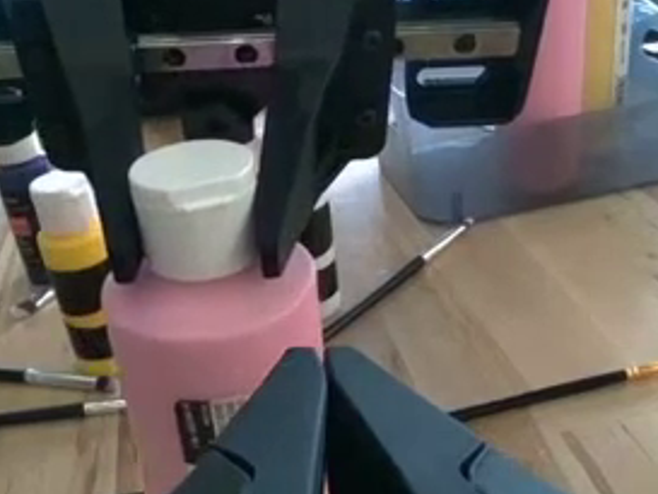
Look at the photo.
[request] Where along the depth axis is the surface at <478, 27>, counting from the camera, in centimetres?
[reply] 21.9 centimetres
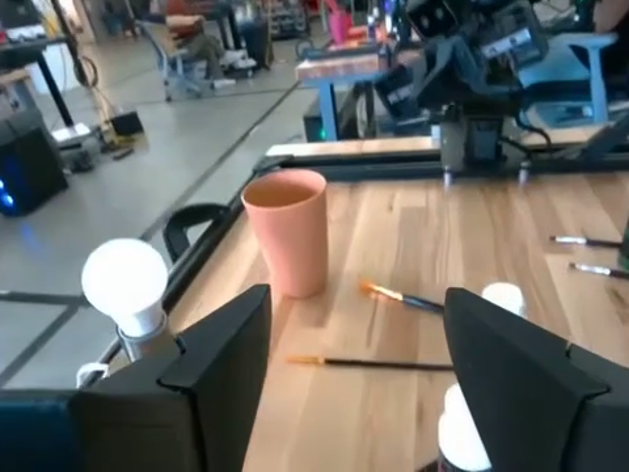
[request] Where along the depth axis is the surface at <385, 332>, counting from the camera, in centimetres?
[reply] 40.9 centimetres
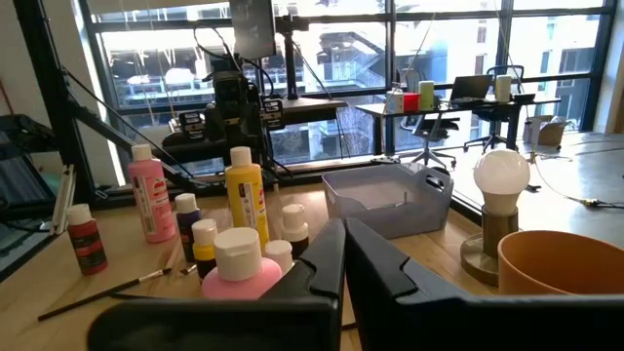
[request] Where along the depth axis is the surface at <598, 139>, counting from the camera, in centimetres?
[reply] 417.7 centimetres
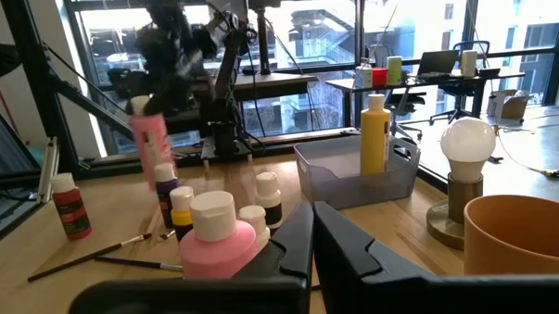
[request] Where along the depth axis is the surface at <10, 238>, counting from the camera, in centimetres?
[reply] 48.3 centimetres
